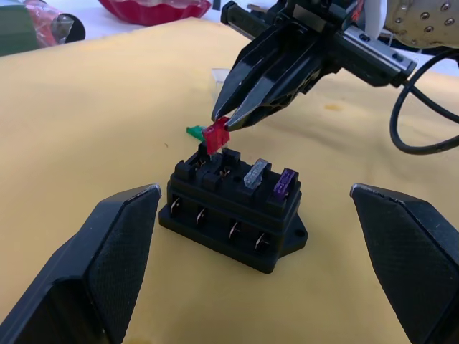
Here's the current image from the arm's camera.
**Question:** Would nudging the purple fuse at (285, 182) leftward in the camera's view give it more room from the red fuse at (214, 135)?
**Answer:** No.

**Question:** In a re-render with exponential distance fog, which would show stronger contrast, the green fuse at (195, 132) or the red fuse at (214, 135)?
**Answer:** The red fuse.

**Question:** Someone behind the camera has a finger on the purple fuse at (285, 182). Should I tell them to slide it right or left to reach the green fuse at (195, 132)?
**Answer:** Left.

